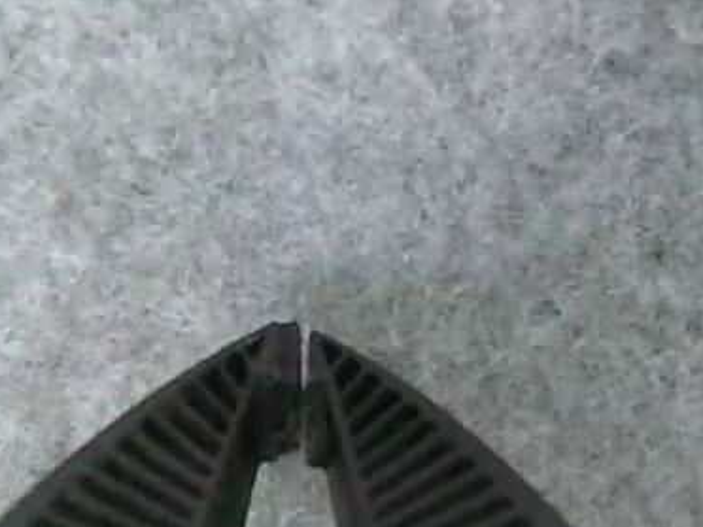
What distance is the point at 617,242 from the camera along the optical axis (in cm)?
14.0

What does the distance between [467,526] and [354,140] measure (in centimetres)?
7.0

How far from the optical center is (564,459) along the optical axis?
13.9 centimetres

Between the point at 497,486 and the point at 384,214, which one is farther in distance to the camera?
the point at 384,214

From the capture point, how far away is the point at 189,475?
98mm

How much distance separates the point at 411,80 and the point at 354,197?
0.073 feet

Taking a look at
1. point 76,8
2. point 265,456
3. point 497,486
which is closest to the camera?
point 497,486

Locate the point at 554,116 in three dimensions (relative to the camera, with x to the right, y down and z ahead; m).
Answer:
(0.034, -0.025, 0.141)

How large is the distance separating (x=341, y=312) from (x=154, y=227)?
0.03 meters

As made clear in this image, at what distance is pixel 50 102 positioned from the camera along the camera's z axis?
142 mm

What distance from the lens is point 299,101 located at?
0.465 ft

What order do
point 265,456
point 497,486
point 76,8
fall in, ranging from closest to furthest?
point 497,486 < point 265,456 < point 76,8

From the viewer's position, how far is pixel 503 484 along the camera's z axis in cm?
9.6

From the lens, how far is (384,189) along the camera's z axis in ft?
0.46

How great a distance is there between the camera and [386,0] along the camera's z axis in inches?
5.62

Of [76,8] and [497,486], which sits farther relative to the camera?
[76,8]

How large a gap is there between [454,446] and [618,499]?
0.05 meters

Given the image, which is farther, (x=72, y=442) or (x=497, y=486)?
(x=72, y=442)

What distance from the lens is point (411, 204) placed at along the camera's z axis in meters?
0.14

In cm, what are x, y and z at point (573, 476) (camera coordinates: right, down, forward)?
(3.6, 3.4, 13.9)

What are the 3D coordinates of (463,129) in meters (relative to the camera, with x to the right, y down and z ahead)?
(0.019, -0.023, 0.141)
